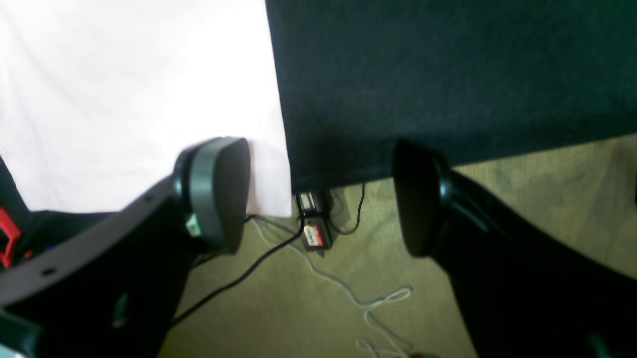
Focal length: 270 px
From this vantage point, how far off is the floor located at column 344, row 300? 110.1 cm.
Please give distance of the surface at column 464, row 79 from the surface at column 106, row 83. 15.6 cm.
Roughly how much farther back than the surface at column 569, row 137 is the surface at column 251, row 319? 115.9 cm.
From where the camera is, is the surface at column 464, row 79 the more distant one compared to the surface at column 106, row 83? Nope.
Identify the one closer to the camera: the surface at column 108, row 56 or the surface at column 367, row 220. The surface at column 108, row 56.
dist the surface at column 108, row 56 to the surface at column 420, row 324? 123.4 cm.
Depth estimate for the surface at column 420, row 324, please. 106.5 cm.
